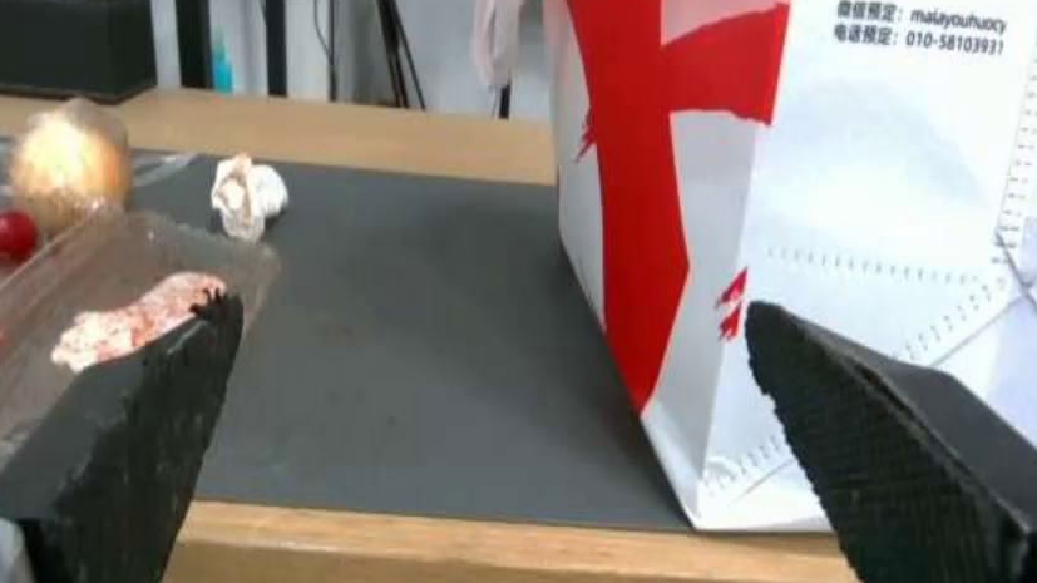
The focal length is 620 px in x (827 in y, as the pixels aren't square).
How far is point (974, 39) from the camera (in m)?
0.20
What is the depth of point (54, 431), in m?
0.08
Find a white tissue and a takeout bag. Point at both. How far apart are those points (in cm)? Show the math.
White tissue: pixel (247, 194), depth: about 45.8 cm
Takeout bag: pixel (799, 50), depth: about 20.7 cm
Difference across the image: about 26.8 cm
Depth difference = 45.8 - 20.7 = 25.1 cm
Total distance = sqrt(difference across the image^2 + depth difference^2) = sqrt(26.8^2 + 25.1^2) = 36.7 cm
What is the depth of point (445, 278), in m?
0.45
